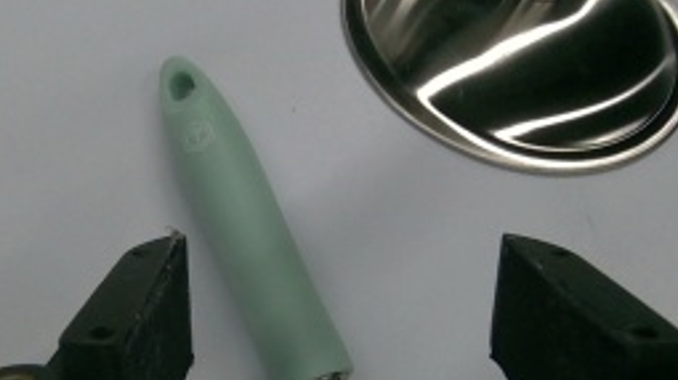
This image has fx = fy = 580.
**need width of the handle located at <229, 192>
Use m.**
My estimate is 0.022 m.

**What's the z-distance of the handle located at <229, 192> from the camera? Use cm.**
Approximately 17.1 cm.

